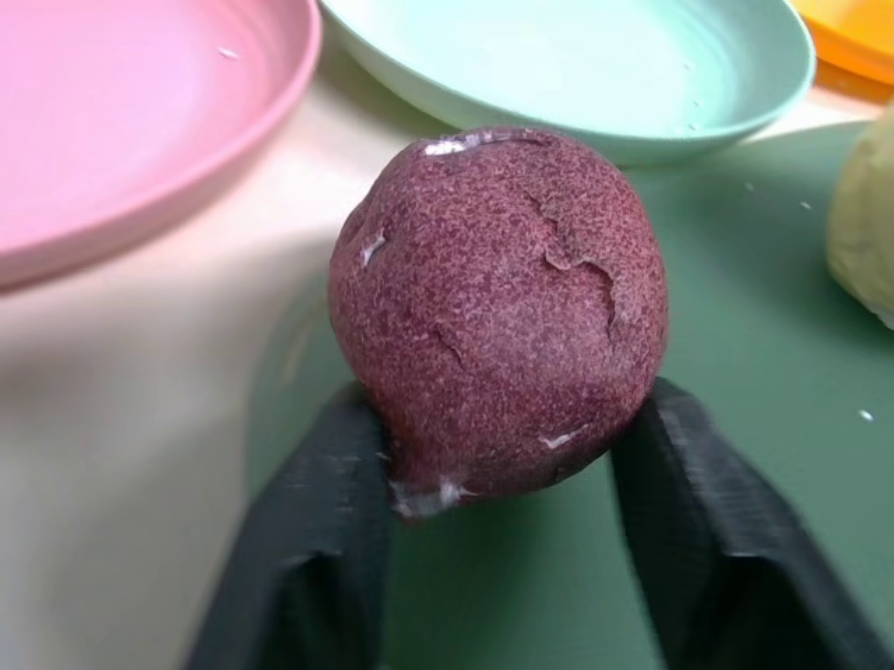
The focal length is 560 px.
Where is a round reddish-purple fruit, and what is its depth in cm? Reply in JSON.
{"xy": [497, 292], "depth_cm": 7.0}
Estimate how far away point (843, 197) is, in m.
0.14
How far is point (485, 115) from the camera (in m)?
0.16
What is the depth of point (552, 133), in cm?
8.4
